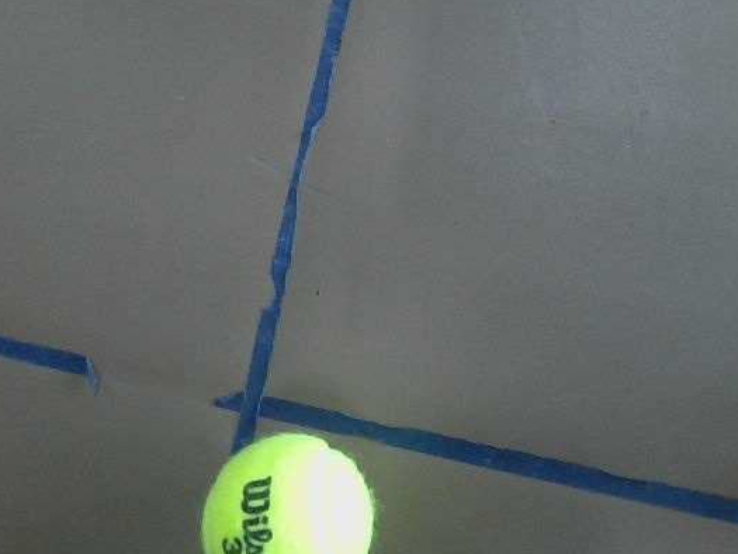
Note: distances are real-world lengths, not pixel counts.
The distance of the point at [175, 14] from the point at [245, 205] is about 5 inches.
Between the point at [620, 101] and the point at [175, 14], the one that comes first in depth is the point at [620, 101].
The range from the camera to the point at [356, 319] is 12 inches.
